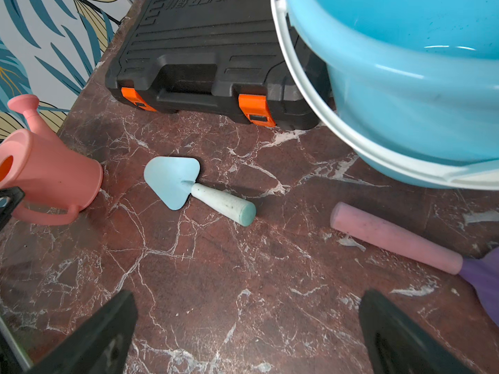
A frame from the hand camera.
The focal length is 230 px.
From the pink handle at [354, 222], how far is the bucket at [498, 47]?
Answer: Around 21.1 centimetres.
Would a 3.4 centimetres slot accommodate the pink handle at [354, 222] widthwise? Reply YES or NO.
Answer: YES.
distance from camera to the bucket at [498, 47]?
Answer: Around 22.4 centimetres.
